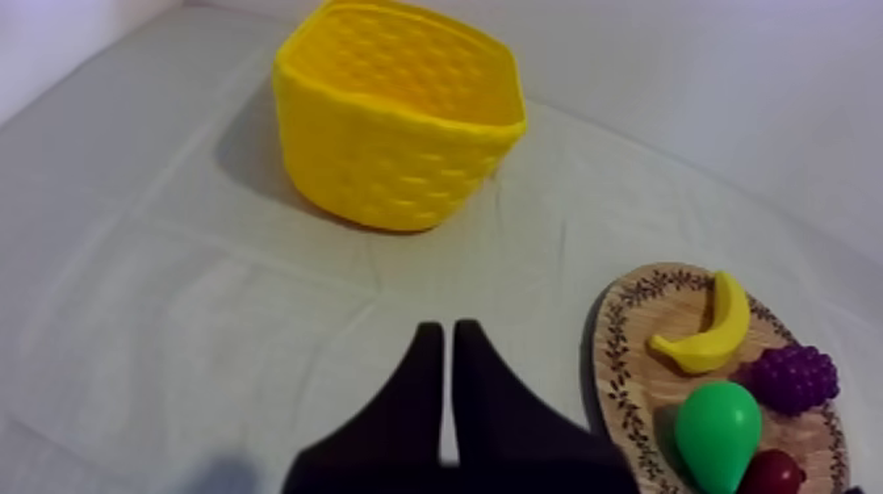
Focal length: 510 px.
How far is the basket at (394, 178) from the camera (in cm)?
38.1
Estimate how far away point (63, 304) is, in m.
0.27
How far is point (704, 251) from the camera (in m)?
0.54
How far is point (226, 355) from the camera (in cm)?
29.2
